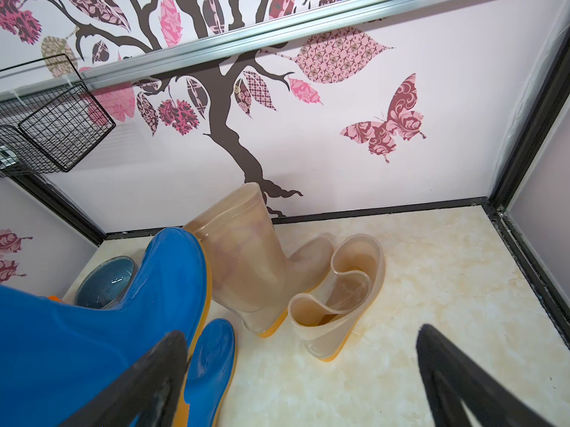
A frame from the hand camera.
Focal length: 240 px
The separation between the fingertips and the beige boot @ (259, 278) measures 319 millimetres.
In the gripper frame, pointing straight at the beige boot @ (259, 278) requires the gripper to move down.
